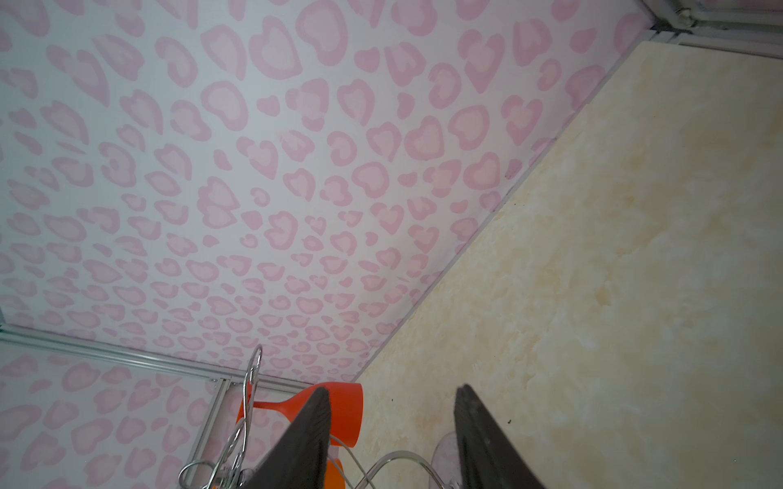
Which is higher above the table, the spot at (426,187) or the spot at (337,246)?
The spot at (337,246).
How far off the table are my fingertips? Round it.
30 centimeters.
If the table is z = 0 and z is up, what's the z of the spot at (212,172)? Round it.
51 centimeters.
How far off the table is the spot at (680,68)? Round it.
0 centimeters.
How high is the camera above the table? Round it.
35 centimeters.
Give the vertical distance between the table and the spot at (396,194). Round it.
18 centimeters.
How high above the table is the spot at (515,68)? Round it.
12 centimeters.
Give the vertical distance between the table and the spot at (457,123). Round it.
15 centimeters.
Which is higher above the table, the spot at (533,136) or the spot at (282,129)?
The spot at (282,129).
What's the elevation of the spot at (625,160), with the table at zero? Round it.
0 centimeters.
